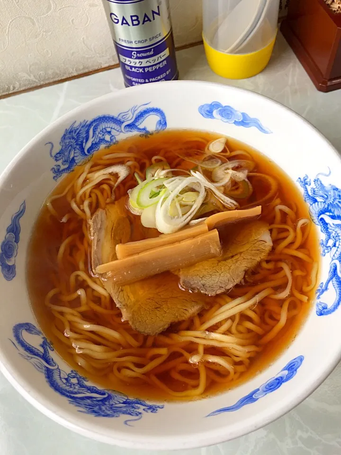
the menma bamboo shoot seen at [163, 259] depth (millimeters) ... 368
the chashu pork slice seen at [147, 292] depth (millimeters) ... 374
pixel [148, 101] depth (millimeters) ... 387
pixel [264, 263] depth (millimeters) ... 379
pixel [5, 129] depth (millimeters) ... 449
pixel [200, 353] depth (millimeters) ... 355
